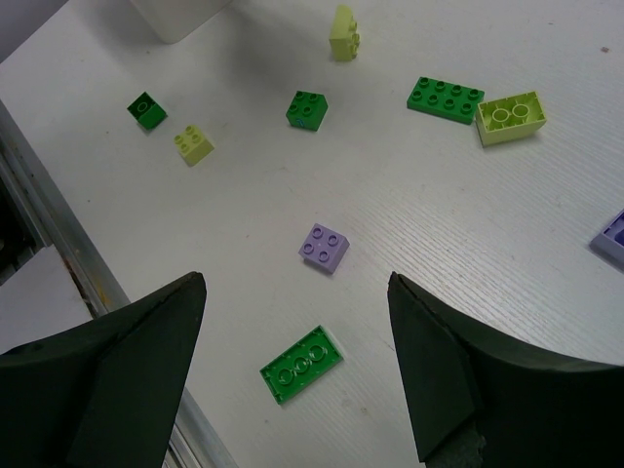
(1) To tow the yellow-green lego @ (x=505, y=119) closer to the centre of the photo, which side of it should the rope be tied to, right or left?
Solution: left
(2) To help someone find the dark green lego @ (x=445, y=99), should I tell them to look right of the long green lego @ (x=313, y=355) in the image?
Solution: yes
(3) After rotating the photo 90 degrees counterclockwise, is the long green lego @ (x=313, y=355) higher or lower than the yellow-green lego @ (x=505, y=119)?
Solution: lower
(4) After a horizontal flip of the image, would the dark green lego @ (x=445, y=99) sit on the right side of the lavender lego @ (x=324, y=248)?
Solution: no
